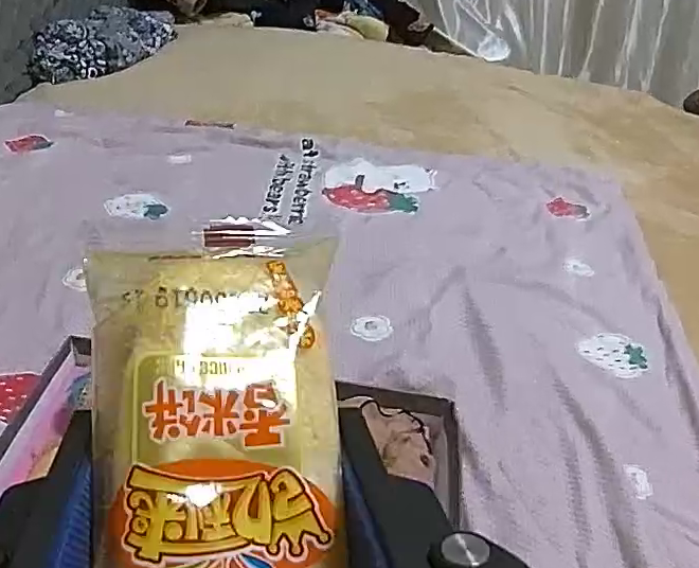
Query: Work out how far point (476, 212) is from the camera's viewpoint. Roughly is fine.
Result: 79 centimetres
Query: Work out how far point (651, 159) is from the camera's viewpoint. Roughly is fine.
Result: 112 centimetres
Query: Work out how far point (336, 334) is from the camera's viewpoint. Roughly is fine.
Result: 57 centimetres
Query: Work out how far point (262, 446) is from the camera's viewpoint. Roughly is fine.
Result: 10 centimetres
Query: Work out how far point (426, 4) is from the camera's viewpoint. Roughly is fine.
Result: 228 centimetres
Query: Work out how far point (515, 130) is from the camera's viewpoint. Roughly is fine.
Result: 112 centimetres
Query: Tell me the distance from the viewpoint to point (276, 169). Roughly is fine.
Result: 83 centimetres
